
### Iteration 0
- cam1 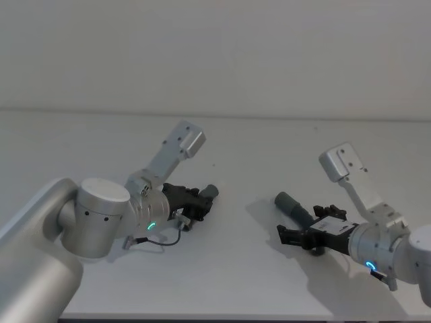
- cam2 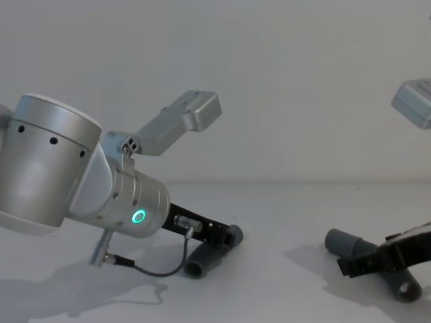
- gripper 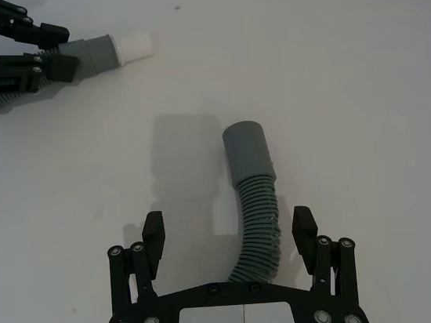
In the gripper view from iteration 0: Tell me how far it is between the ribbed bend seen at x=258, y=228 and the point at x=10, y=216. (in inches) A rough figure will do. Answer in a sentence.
The distance is about 6 in.


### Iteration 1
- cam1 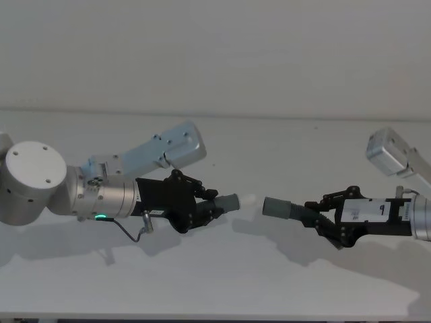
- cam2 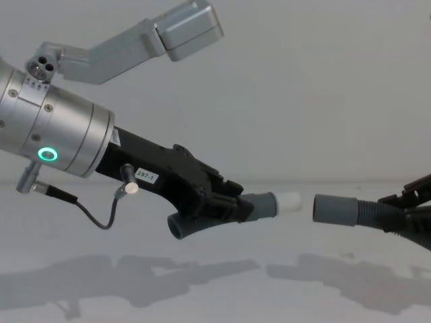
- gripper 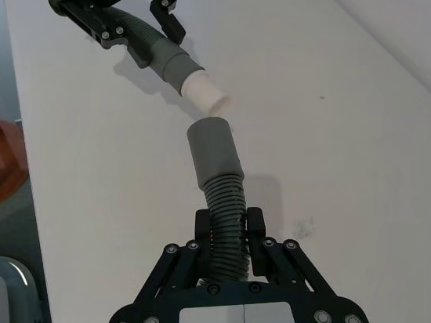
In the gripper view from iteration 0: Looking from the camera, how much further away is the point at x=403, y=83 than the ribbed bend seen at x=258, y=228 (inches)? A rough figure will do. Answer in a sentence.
My estimate is 3 in.

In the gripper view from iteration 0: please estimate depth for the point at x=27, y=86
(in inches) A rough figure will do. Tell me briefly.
About 8 in from the camera.

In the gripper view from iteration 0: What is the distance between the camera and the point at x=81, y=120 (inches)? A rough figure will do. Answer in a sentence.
It's roughly 8 in from the lens.

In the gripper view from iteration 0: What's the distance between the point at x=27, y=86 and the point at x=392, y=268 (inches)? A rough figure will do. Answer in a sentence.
It's about 10 in.

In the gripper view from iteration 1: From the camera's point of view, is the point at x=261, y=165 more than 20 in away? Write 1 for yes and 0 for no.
0

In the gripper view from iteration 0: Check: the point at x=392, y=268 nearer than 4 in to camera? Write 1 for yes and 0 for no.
0

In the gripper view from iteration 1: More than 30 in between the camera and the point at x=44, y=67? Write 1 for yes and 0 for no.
0

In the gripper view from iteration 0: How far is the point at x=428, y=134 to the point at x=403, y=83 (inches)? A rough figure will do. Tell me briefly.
Roughly 2 in in a straight line.

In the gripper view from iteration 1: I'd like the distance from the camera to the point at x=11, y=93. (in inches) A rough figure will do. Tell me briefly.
Roughly 44 in from the viewpoint.

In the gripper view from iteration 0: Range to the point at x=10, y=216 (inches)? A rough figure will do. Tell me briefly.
8 in.

